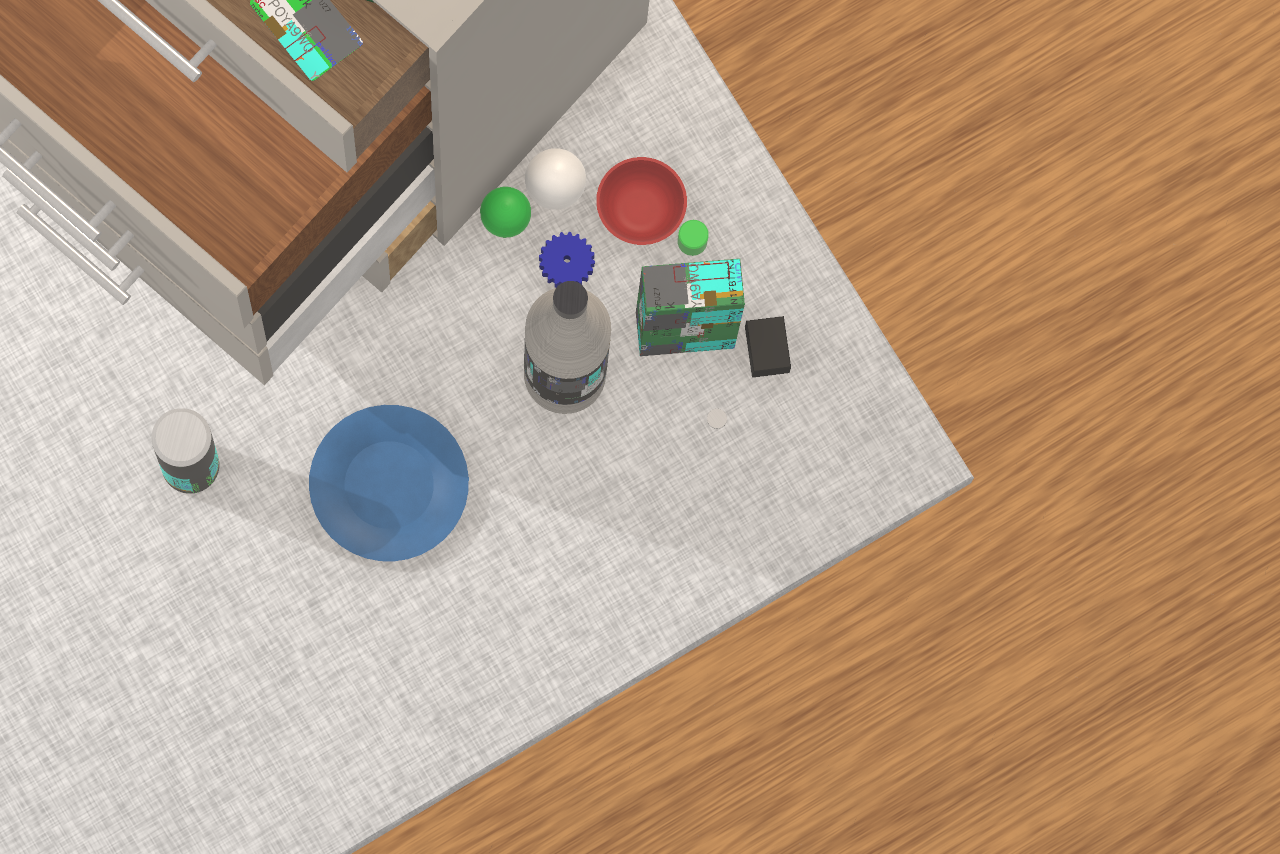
Prompt: Guess how far the bowl at (641, 201) is from the lens. Answer in meters.
Response: approx. 4.28 metres

Prompt: Guess how far the ball at (505, 212) is from the lens. Answer in meters.
Response: approx. 4.23 metres

Prompt: Guess how far the cylinder at (693, 237) is from the lens. Answer in meters.
Response: approx. 4.25 metres

Prompt: Guess how far the block at (767, 346) is from the lens. Answer in meters.
Response: approx. 4.23 metres

Prompt: Edge to edge, how wide is the bowl at (641, 201)? Answer in meters.
Response: approx. 0.08 metres

Prompt: open gripper how much for the ball at (505, 212)? Answer in meters.
Response: approx. 0.05 metres

Prompt: Give me the direct distance from the bowl at (641, 201) to the block at (767, 346). Answer in meters.
Response: approx. 0.18 metres

